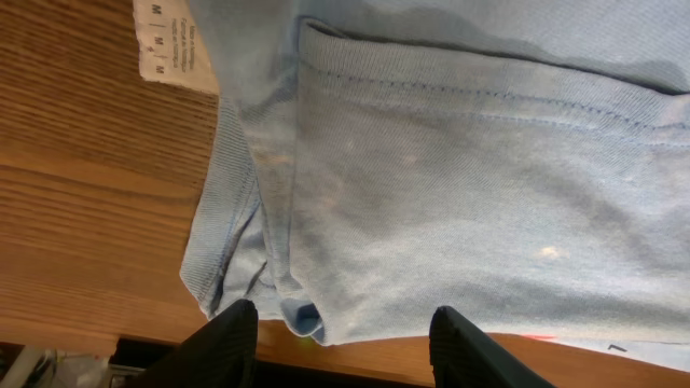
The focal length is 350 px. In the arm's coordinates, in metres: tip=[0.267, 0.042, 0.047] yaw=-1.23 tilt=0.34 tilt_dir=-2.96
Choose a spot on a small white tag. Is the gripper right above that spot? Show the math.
Small white tag: pixel (174, 54)
Where the gripper would land: (352, 178)
Error right in the image ≈ -0.054 m
Error up in the image ≈ 0.048 m
Image right, in the arm's axes = (cos(yaw), sin(yaw)) = (cos(-1.23), sin(-1.23)) = (0.334, -0.942)
Image up, in the arm's axes = (-sin(yaw), cos(yaw)) = (0.942, 0.334)
Move = error right · image right + error up · image up = -0.054 · (0.334, -0.942) + 0.048 · (0.942, 0.334) = (0.027, 0.067) m
Target = tip + move = (0.267, 0.042) + (0.027, 0.067) = (0.294, 0.109) m
Length of the move = √(0.027² + 0.067²) = 0.072 m
Lined up (within 0.02 m)? 0.072 ≥ 0.02, so no
